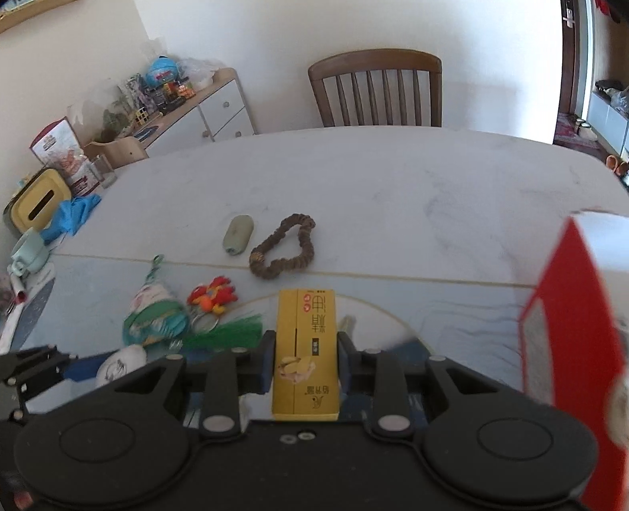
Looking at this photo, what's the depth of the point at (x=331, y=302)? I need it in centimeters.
14.4 cm.
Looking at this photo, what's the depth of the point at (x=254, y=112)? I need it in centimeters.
114.2 cm.
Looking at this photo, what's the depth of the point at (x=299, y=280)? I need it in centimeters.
26.8 cm.
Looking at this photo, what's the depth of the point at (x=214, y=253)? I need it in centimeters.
31.9 cm.
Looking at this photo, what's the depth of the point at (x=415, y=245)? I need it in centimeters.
26.5 cm.
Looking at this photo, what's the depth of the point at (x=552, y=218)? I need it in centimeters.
24.7 cm.
